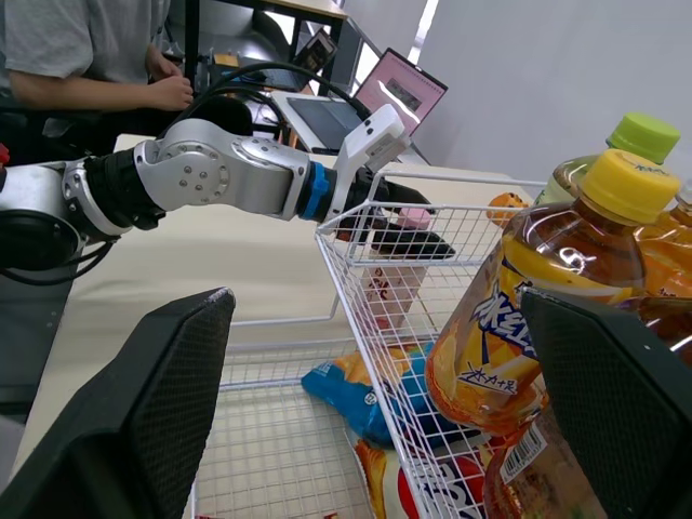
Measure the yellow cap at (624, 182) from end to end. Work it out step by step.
Physical span ~ 2.8 cm
Edge pixels: (593, 165), (665, 206)
Apparent span = sqrt((665 - 593)**2 + (206 - 165)**2) = 83 px
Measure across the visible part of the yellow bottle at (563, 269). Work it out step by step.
Physical span ~ 14.9 cm
Edge pixels: (437, 409), (658, 166)
Apparent span = sqrt((658 - 437)**2 + (409 - 166)**2) = 328 px
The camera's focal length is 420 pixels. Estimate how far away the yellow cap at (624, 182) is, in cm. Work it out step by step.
Distance = focal length * physical span / apparent span = 420 * 2.8 / 83 = 14.2 cm
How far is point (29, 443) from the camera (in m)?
0.300
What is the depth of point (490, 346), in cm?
18.8
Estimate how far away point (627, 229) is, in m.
0.160
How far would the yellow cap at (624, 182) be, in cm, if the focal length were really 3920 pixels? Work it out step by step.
Distance = focal length * physical span / apparent span = 3920 * 2.8 / 83 = 132.2 cm
